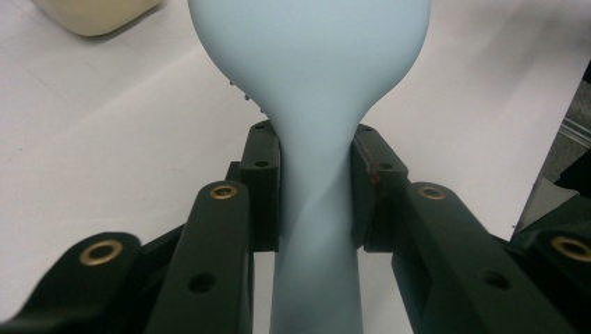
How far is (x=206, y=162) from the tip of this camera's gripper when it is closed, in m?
0.097

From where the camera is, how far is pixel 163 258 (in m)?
0.070

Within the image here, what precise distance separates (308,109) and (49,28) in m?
0.250

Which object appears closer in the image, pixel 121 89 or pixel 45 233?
pixel 45 233

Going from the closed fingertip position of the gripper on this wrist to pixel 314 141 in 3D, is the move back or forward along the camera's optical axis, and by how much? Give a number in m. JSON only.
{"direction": "back", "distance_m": 0.020}

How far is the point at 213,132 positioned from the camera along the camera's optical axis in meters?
0.194

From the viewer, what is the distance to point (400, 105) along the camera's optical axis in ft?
0.719

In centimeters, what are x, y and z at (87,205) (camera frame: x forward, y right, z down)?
(16.6, -11.5, 2.1)

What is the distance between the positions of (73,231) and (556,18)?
428mm

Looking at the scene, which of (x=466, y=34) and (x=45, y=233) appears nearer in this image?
(x=45, y=233)

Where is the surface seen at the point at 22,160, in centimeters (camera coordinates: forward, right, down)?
(17.5, -15.9, -0.4)

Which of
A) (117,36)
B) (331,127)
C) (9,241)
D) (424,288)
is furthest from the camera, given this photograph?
(117,36)

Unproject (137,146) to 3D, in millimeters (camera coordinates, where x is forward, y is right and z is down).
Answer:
(185, -97, -13)

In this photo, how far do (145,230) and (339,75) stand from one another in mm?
137

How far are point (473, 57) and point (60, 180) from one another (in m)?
0.310

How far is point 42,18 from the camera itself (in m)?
0.228

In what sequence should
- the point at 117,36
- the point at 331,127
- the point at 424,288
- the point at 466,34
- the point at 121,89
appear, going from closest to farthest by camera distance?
the point at 424,288 → the point at 331,127 → the point at 121,89 → the point at 117,36 → the point at 466,34

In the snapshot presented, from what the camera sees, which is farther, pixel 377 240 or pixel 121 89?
pixel 121 89

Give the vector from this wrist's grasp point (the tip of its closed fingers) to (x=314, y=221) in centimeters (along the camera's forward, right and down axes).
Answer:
(-1.9, 0.1, 2.1)

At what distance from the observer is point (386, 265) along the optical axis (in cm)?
16.6

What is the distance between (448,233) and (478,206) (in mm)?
150

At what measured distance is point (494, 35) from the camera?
0.267 m

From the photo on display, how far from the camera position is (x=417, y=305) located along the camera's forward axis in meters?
0.069

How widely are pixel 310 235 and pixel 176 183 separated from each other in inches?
4.56

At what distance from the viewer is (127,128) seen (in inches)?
7.50

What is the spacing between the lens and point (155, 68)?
215mm

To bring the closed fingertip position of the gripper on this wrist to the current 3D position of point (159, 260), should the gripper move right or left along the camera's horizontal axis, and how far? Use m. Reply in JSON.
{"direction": "left", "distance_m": 0.036}
